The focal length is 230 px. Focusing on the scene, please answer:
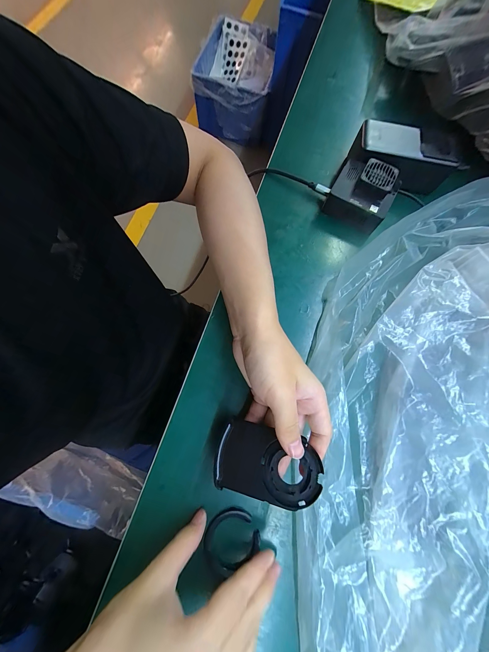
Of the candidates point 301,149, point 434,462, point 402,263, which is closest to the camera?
point 434,462

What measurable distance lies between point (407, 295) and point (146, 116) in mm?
314

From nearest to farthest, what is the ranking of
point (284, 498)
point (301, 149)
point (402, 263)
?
point (284, 498), point (402, 263), point (301, 149)

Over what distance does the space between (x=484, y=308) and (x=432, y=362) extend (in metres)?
0.070

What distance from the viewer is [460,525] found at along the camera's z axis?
20.5 centimetres

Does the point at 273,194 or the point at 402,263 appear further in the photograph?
the point at 273,194

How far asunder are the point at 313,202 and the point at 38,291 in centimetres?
33.9

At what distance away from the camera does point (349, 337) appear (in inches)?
10.66

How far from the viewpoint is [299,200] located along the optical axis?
33.4 centimetres

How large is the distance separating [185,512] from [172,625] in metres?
0.075

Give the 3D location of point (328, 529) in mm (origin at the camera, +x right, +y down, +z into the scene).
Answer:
(76, 185, 212)

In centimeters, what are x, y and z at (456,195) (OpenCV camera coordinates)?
(24.2, -14.9, 26.5)

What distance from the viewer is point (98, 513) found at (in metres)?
0.458

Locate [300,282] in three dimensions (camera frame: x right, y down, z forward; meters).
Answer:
(0.070, -0.055, 0.293)

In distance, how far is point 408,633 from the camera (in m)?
0.192

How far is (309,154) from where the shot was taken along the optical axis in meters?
0.574

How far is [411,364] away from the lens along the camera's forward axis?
235mm

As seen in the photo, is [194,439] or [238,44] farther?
[238,44]

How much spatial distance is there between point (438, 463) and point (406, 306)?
15.3 cm

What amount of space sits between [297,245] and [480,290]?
7.74 inches

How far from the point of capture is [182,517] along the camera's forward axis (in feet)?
0.711

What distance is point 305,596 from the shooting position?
20.4 centimetres
